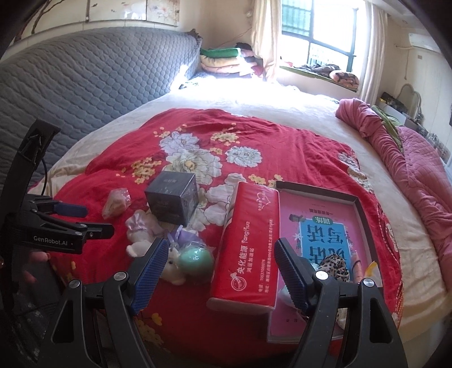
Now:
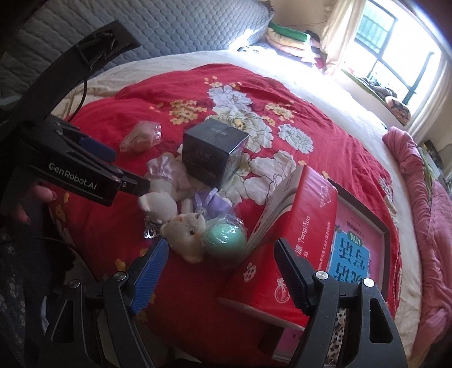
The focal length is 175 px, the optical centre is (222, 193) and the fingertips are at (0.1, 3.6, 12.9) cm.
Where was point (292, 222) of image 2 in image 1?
[234, 231]
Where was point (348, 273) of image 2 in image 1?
[325, 252]
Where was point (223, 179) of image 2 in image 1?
[186, 215]
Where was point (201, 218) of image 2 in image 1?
[174, 250]
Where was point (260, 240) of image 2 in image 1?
[218, 252]
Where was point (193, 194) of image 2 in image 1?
[166, 235]
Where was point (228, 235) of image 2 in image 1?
[195, 256]
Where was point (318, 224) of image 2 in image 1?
[259, 224]
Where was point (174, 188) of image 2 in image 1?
[150, 235]
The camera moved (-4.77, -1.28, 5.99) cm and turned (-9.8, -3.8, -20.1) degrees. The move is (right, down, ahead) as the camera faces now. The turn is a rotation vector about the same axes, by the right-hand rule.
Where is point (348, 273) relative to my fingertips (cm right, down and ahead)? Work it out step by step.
Match in image 1: (325, 252)
Lens distortion: too large to triangulate
Depth by eye ≈ 21.6 cm
Right of the camera ≈ 21.3 cm
Down from the camera ≈ 13.5 cm
From the fingertips = (right, down, depth) - fingertips = (21.3, 13.5, 21.6) - (0.1, 3.6, 12.9) = (21.2, 9.9, 8.7) cm
If I closed now, would that point be between the fingertips? no
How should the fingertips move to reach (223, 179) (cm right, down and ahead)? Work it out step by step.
Match in image 1: (186, 215)
Lens distortion: too large to triangulate
Depth by eye ≈ 25.4 cm
Right of the camera = (x - centre x) × depth / focal length = (223 - 222) × 25.4 / 175 = 0.1 cm
Down from the camera = (y - centre y) × depth / focal length = (179 - 193) × 25.4 / 175 = -2.0 cm
From the fingertips = (right, down, depth) - fingertips = (0.1, -2.0, 25.4) - (0.1, 3.6, 12.9) = (0.0, -5.6, 12.5) cm
If I closed now, would that point be between the fingertips? no
